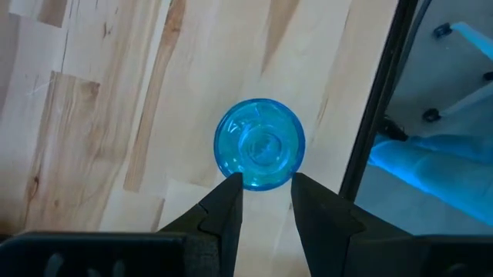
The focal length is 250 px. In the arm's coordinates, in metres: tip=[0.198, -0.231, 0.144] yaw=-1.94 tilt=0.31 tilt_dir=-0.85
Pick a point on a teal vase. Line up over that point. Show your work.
Teal vase: pixel (259, 144)
Spot straight below the gripper: (250, 162)
Offset right in the picture ≈ 0.006 m
Offset up in the picture ≈ 0.013 m
Picture right, in the arm's axes = (cos(yaw), sin(yaw)) = (cos(-1.94), sin(-1.94)) = (-0.361, -0.933)
Picture up, in the arm's axes = (-sin(yaw), cos(yaw)) = (0.933, -0.361)
Move = offset right × picture right + offset up × picture up = 0.006 × (-0.361, -0.933) + 0.013 × (0.933, -0.361) = (0.010, -0.010) m
New position = tip + move = (0.198, -0.231) + (0.010, -0.010) = (0.208, -0.241) m
Length of the move = √(0.010² + (-0.010)²) = 0.014 m
Lined up already (within 0.02 m)? 0.014 < 0.02, so yes
